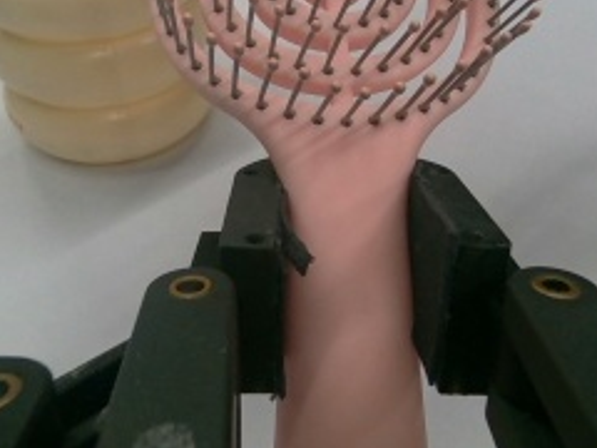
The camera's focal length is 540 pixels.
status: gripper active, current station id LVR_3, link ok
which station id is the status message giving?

it's LVR_3

Estimate the depth separation of the spot at pixel (x=215, y=172) relative to the spot at pixel (x=304, y=337). Answer in a sentence.

Behind the spot at pixel (x=304, y=337), at a greater camera distance, sits the spot at pixel (x=215, y=172), by 17.4 cm.

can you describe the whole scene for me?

a dark gripper is holding a pink hairbrush by its handle, with the bristled head pointing away at the top of the view. a cream or pale yellow ribbed object stands behind it on the left. everything is on or above a plain whitish surface.

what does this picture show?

a close-up of a dark gripper clamping the handle of a pink hairbrush over a pale surface, with a ribbed cream-coloured object in the upper left.

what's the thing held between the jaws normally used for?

it's a hairbrush, normally used for brushing and detangling hair.

closer one? the spot at pixel (x=3, y=53) / the pink handle at pixel (x=344, y=309)
Answer in a sentence.

Measured from the camera, the closer of the spot at pixel (x=3, y=53) and the pink handle at pixel (x=344, y=309) is the pink handle at pixel (x=344, y=309).

Please report the distance between the lens and the spot at pixel (x=516, y=148). Answer in a sentence.

The distance from the camera to the spot at pixel (x=516, y=148) is 28.0 cm.

Quick check: how far is the pink handle at pixel (x=344, y=309) from the spot at pixel (x=215, y=172)? Answer in a sentence.

Between the pink handle at pixel (x=344, y=309) and the spot at pixel (x=215, y=172), the distance is 18.6 cm.

